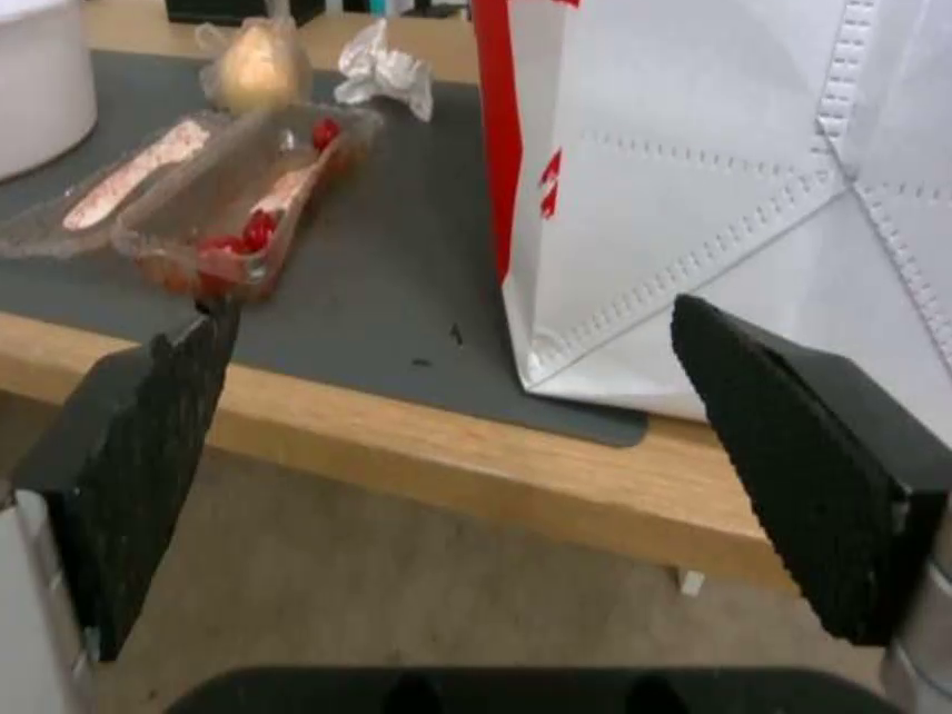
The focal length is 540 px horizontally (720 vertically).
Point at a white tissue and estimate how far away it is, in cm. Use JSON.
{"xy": [375, 70], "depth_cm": 53.5}
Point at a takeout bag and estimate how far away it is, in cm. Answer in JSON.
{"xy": [716, 89], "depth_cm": 19.2}
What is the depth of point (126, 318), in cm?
31.5
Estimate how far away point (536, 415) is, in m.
0.255
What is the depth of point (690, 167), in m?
0.203
